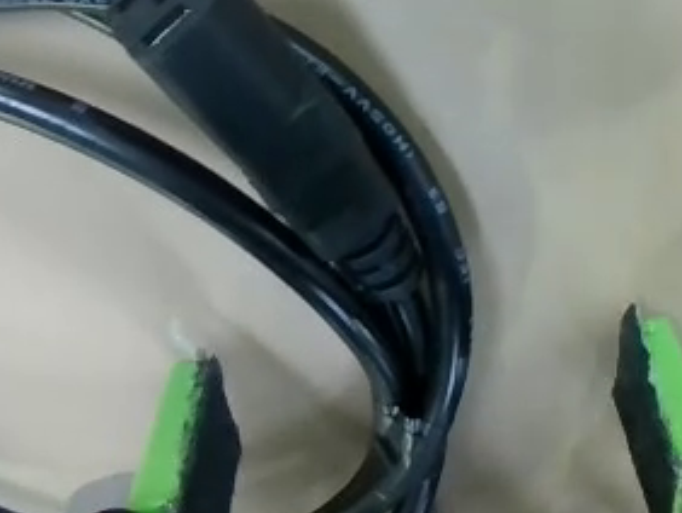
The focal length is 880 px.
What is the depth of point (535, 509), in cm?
17.6
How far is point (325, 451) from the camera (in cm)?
16.9
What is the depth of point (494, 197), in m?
0.142
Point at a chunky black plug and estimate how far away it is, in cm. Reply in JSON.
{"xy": [189, 22], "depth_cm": 9.6}
